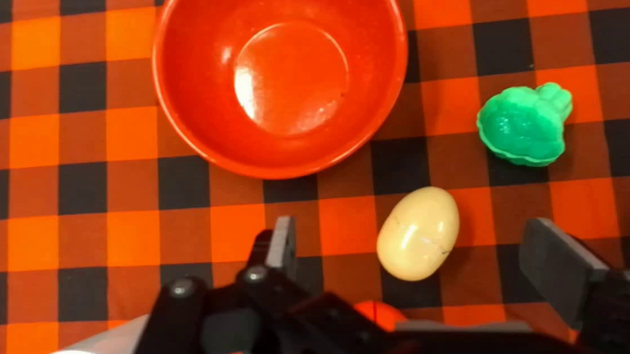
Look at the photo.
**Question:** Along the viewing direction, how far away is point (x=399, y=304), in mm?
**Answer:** 283

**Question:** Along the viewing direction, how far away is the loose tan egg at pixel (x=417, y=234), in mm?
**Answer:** 246

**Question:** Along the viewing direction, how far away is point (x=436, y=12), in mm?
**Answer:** 304

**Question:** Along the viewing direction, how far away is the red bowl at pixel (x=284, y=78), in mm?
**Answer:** 310

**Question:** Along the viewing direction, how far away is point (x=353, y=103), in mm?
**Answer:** 291

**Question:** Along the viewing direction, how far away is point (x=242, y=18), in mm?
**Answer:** 311

